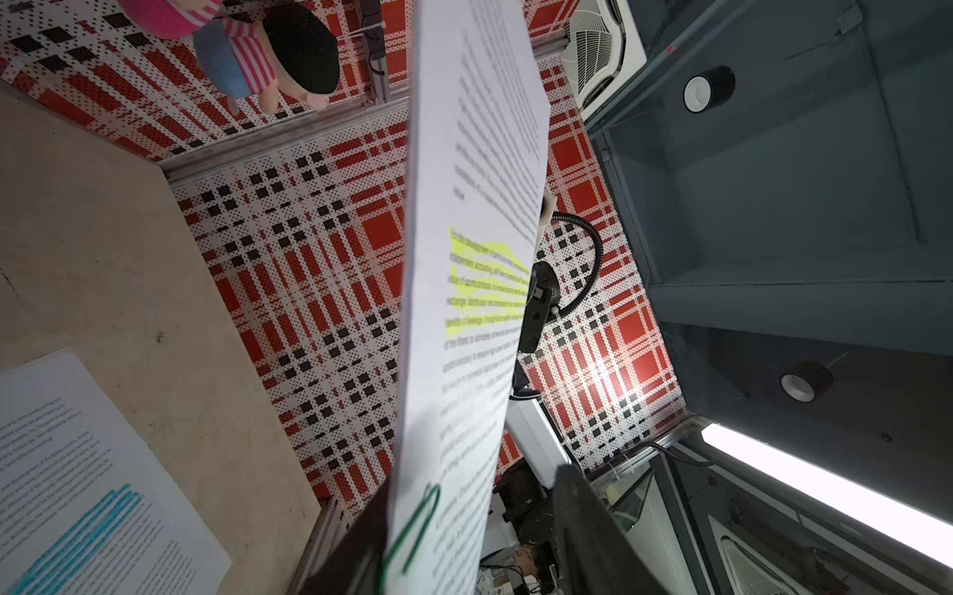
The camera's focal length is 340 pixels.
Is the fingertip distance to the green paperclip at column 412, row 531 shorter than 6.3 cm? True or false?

true

